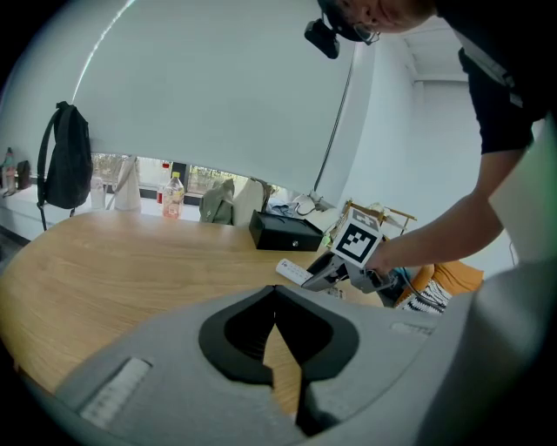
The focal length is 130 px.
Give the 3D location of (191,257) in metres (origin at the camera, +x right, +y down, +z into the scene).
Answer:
(-0.200, 0.086, 0.269)

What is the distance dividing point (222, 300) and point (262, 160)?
77.4 cm

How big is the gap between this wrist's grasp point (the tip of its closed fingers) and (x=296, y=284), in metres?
0.217

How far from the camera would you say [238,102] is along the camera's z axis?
1.772ft

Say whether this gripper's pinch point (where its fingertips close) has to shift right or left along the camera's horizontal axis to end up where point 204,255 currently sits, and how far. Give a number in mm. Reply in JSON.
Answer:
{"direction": "left", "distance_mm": 185}

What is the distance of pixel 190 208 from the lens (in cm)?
67.2

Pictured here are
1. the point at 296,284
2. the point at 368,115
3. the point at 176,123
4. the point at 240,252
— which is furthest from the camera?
the point at 368,115

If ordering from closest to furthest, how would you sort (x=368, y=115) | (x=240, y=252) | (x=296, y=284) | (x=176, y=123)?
(x=296, y=284)
(x=240, y=252)
(x=176, y=123)
(x=368, y=115)

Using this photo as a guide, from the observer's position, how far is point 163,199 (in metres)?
0.458

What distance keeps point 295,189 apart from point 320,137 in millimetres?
431

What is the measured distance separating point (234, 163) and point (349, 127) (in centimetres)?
86.4

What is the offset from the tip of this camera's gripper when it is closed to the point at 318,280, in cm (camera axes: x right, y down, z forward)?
(7.9, 7.1, 14.5)

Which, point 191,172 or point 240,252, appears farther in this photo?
point 191,172

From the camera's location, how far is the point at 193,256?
0.274m

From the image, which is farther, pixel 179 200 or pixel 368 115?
pixel 368 115

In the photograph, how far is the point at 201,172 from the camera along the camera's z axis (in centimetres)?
73.4

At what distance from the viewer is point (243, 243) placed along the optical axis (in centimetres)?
39.9

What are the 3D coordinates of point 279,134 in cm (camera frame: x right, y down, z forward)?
(1.3, -51.8, 70.8)

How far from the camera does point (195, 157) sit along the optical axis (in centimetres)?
56.8

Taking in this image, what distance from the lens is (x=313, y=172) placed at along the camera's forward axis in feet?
3.035

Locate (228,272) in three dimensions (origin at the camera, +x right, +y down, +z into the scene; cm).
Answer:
(-10.9, 11.5, 27.0)

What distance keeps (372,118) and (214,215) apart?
1.199m

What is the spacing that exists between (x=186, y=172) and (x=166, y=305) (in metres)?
0.711

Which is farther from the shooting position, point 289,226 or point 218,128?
point 218,128

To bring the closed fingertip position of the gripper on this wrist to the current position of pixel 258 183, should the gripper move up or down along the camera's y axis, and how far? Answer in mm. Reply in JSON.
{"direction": "up", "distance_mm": 207}

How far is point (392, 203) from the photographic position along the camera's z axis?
1.178m

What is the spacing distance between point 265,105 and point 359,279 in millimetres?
881
